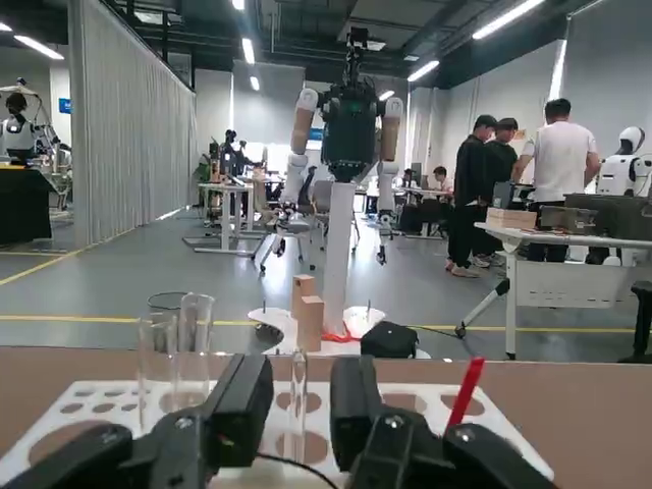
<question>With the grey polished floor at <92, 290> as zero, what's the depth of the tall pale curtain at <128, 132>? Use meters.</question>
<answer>2.17 meters</answer>
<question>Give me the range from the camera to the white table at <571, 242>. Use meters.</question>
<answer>2.00 meters</answer>
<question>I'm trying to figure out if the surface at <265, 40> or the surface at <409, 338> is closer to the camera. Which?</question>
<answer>the surface at <409, 338></answer>
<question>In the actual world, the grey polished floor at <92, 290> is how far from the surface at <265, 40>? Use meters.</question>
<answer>5.83 meters</answer>
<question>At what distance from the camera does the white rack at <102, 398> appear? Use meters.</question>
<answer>0.19 meters</answer>
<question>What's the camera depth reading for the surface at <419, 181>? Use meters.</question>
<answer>6.84 meters</answer>
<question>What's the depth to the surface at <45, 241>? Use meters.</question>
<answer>4.21 meters</answer>
